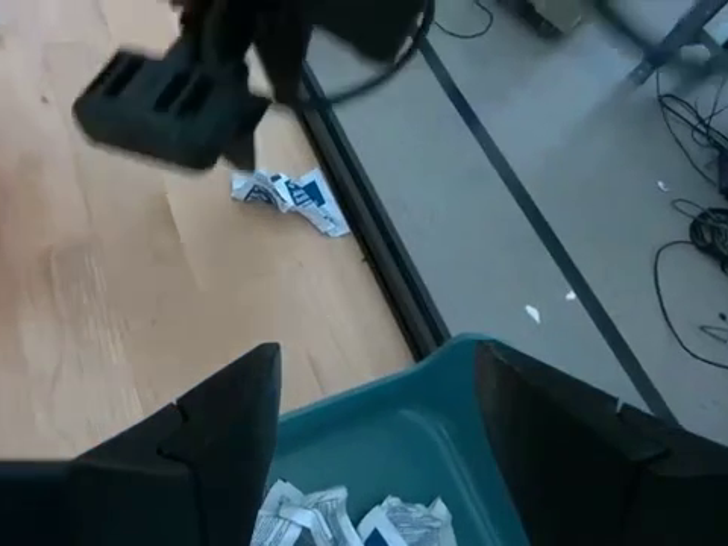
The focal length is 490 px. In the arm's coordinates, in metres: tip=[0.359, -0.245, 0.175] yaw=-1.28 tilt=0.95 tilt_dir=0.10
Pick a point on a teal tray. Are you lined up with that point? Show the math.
Teal tray: at (364, 442)
Where the gripper would land if it went straight down: (261, 486)
Gap right in the image ≈ 0.056 m
Gap up in the image ≈ 0.025 m
Image right, in the arm's axes = (cos(yaw), sin(yaw)) = (cos(-1.28), sin(-1.28)) = (0.287, -0.958)
Image up, in the arm's axes = (-sin(yaw), cos(yaw)) = (0.958, 0.287)
Move = gap right × image right + gap up × image up = 0.056 × (0.287, -0.958) + 0.025 × (0.958, 0.287) = (0.040, -0.046) m
Target = tip + move = (0.359, -0.245) + (0.040, -0.046) = (0.399, -0.291) m
Distance to move = √(0.040² + (-0.046)²) = 0.061 m
Lined up (within 0.02 m)? 0.061 ≥ 0.02, so no
